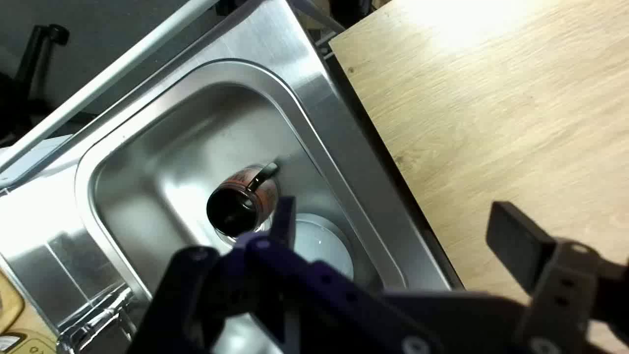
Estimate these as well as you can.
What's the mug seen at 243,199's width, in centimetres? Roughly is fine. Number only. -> 12
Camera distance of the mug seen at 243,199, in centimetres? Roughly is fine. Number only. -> 55
